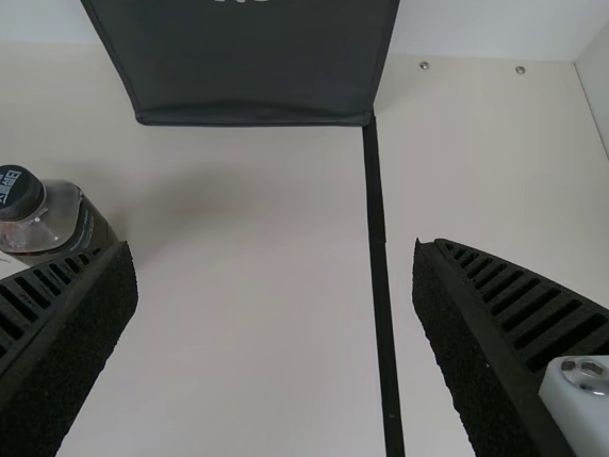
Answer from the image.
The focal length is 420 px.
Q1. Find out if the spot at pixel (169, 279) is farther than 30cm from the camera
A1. Yes.

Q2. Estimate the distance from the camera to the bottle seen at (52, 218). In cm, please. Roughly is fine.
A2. 33

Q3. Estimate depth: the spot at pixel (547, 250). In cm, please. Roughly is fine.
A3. 48

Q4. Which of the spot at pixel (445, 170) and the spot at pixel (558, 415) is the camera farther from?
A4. spot at pixel (445, 170)

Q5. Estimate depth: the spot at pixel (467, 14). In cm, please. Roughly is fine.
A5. 54

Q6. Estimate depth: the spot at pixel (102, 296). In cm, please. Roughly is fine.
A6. 10

